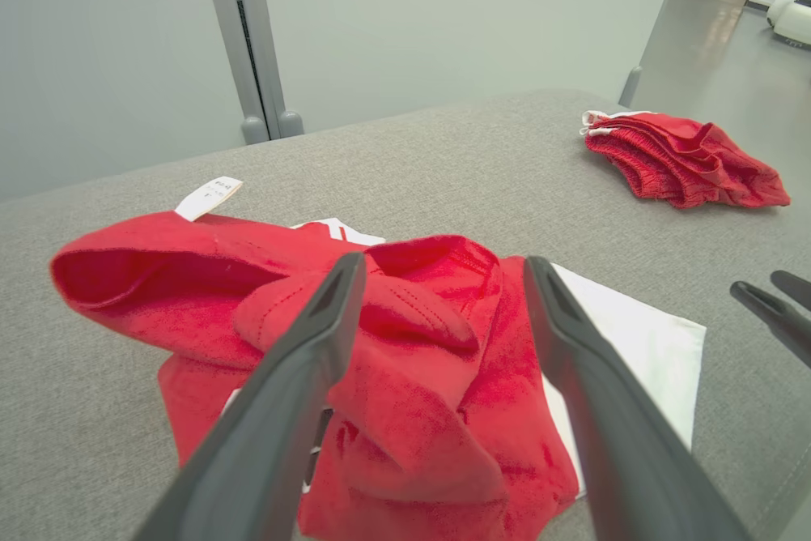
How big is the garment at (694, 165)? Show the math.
Actual span ≈ 18.6 cm
Edges: (586, 144), (781, 182)
Apparent span = √((781 − 586)² + (182 − 144)²) = 199 px
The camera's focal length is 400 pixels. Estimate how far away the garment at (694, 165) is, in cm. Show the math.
Distance = focal length × actual span / apparent span = 400 × 18.6 / 199 = 37.4 cm
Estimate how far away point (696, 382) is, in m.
0.244
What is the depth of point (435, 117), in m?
0.486
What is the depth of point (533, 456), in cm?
18.9
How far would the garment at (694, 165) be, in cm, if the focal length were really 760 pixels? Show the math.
Distance = focal length × actual span / apparent span = 760 × 18.6 / 199 = 71.0 cm
